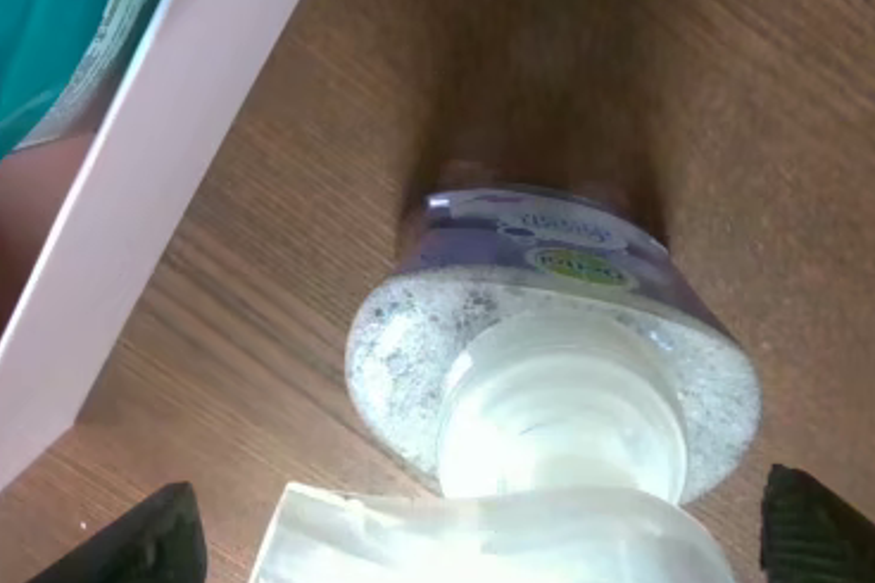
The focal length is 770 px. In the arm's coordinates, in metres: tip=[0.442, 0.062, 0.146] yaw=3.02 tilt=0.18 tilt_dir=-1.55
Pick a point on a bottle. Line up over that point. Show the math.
Bottle: pixel (557, 389)
Where the gripper would land: (450, 526)
Gap right in the image ≈ 0.017 m
Gap up in the image ≈ 0.003 m
Image right, in the arm's axes = (cos(yaw), sin(yaw)) = (cos(3.02), sin(3.02)) = (-0.993, 0.121)
Image up, in the arm's axes = (-sin(yaw), cos(yaw)) = (-0.121, -0.993)
Move = gap right × image right + gap up × image up = 0.017 × (-0.993, 0.121) + 0.003 × (-0.121, -0.993) = (-0.017, -0.001) m
Goal = tip + move = (0.442, 0.062) + (-0.017, -0.001) = (0.425, 0.061) m
Length of the move = √((-0.017)² + (-0.001)²) = 0.017 m
Lined up before moving (within 0.02 m)? 0.017 < 0.02, so yes
